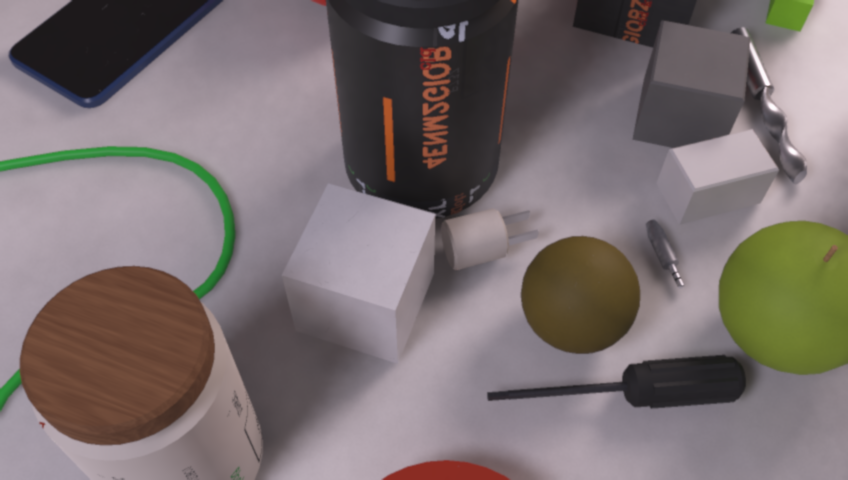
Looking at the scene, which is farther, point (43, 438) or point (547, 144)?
point (547, 144)

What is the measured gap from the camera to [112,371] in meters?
0.308

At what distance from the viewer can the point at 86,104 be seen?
0.524 m

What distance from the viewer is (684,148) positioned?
0.473 metres

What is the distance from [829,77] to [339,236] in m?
0.331

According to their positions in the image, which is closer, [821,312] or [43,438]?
[821,312]

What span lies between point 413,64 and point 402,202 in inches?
4.06

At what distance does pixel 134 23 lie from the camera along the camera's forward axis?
55.7 centimetres

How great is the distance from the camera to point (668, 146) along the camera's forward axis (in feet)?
1.681

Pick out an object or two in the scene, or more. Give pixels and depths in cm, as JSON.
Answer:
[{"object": "jar", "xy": [139, 381], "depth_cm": 30.6}, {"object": "block", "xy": [716, 176], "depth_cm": 46.3}]

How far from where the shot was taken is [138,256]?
473mm

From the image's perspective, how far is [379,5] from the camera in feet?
1.190

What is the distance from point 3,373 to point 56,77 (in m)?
0.189

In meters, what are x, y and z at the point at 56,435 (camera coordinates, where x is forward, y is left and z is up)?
(0.314, 0.130, -0.069)

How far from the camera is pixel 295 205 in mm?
491

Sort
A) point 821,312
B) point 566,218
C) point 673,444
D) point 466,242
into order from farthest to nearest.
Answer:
point 566,218 → point 466,242 → point 673,444 → point 821,312

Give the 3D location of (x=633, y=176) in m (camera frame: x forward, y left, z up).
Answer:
(0.503, -0.118, 0.036)

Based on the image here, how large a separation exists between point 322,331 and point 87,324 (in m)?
0.140
